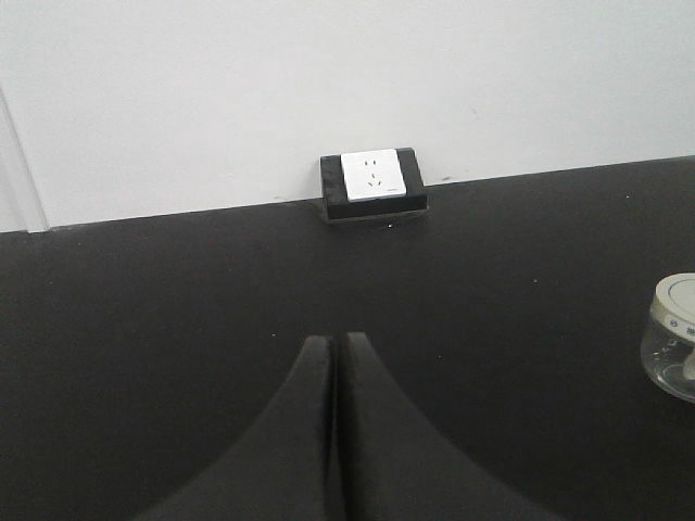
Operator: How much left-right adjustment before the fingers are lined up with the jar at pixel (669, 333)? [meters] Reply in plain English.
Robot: The side-to-side move that centers the gripper on the jar at pixel (669, 333) is 0.257 m right.
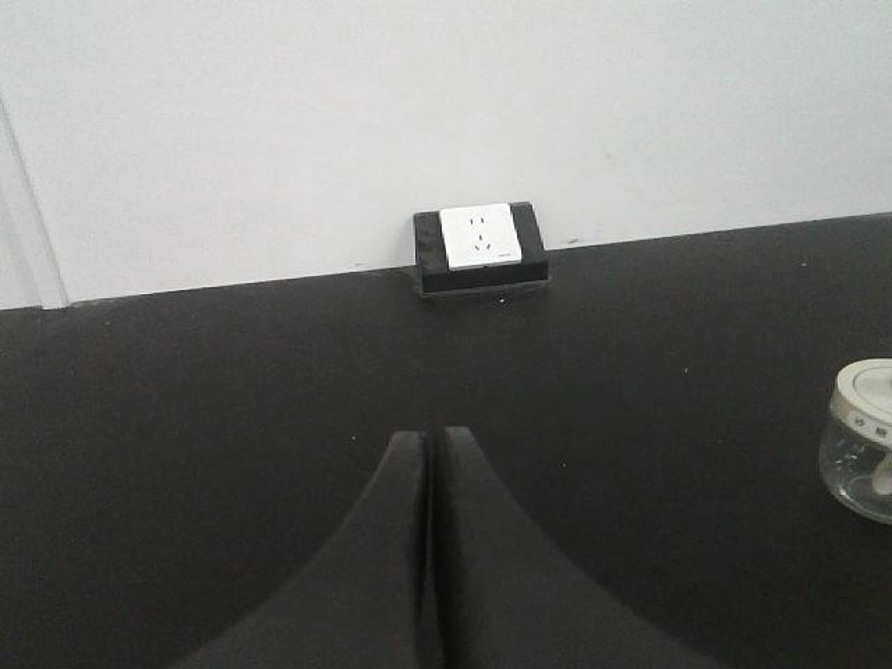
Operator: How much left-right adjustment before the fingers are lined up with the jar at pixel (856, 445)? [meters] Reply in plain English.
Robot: The side-to-side move that centers the gripper on the jar at pixel (856, 445) is 0.261 m right.
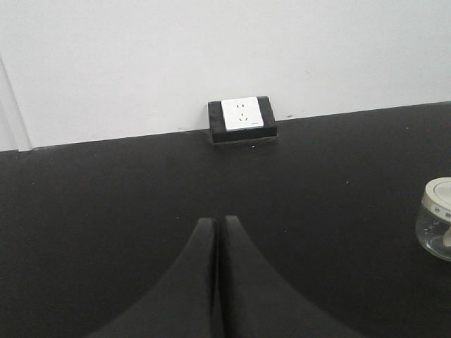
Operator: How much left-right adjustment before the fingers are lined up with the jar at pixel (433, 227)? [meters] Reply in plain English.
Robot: The side-to-side move that centers the gripper on the jar at pixel (433, 227) is 0.259 m right.
